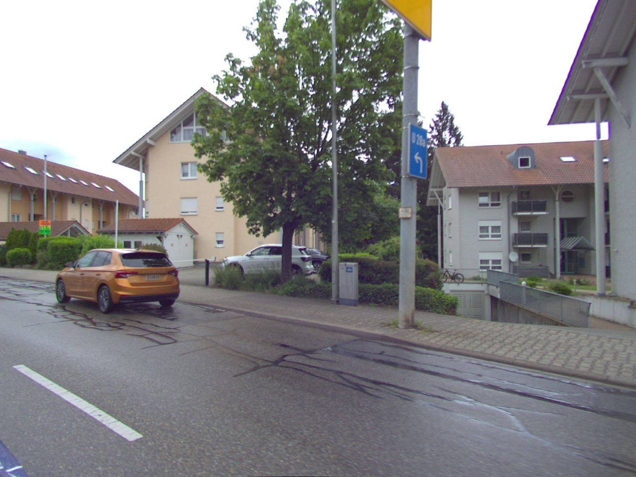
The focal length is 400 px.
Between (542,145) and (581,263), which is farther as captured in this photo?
(542,145)

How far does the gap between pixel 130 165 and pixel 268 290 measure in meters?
24.5

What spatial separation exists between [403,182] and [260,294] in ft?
21.1

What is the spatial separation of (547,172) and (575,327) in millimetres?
25551

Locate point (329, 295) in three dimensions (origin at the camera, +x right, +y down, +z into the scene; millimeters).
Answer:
(310, 1531, 11088)

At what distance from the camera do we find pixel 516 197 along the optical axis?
36.0 metres

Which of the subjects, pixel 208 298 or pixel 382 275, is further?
pixel 382 275

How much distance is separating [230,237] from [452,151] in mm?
25299

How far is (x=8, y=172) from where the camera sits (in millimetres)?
41120

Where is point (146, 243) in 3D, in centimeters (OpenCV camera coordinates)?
(-1137, 32, 2557)

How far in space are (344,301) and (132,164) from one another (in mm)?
27472

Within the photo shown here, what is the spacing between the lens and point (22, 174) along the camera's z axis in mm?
43082

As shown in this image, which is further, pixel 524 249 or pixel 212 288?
pixel 524 249

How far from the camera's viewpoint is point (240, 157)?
11.2 meters

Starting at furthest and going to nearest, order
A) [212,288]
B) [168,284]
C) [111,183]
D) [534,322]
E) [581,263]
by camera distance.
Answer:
[111,183]
[581,263]
[534,322]
[212,288]
[168,284]

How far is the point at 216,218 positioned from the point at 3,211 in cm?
2611

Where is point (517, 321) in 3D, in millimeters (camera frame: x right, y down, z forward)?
(9828, 3990, 20194)

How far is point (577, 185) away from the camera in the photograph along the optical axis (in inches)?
1463

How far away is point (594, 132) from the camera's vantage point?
1776 centimetres

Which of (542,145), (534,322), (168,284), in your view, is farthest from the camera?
(542,145)

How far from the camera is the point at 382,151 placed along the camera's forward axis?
413 inches

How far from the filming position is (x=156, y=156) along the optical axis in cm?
3116

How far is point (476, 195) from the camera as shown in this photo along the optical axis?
36.4 meters
